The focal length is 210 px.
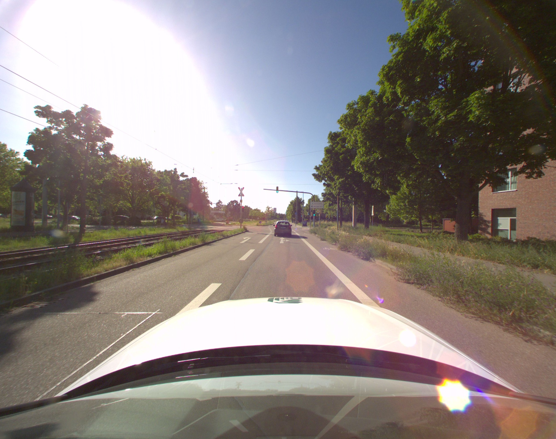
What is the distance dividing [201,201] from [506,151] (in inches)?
2484

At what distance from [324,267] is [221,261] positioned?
3.78m

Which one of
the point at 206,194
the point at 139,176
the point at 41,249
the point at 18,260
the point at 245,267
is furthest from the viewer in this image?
the point at 206,194

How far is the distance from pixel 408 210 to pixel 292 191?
20052 millimetres

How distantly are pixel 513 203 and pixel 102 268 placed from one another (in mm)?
30300

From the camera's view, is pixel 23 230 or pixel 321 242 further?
pixel 23 230

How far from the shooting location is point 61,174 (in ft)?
41.7

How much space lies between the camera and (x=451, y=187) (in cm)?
1047

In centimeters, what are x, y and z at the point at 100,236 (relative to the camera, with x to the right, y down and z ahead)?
(-1311, 131, 1503)

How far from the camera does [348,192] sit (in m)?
19.5

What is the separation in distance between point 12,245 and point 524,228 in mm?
36307

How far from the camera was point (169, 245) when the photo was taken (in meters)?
9.65

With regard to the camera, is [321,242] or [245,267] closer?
[245,267]

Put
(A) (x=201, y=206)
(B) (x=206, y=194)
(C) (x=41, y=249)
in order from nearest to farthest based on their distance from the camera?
(C) (x=41, y=249), (A) (x=201, y=206), (B) (x=206, y=194)

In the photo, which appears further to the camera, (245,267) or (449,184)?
(449,184)

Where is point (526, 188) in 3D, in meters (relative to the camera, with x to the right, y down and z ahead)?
(21.96, -2.68, 18.71)

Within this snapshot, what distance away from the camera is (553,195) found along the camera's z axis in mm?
17029

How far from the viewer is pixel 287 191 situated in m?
28.6

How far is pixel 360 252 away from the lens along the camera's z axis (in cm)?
840

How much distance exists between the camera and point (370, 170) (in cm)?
1236

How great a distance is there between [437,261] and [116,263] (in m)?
8.96

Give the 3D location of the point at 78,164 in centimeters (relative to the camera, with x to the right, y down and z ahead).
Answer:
(-1425, -372, 1455)

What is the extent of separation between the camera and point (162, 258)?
824cm
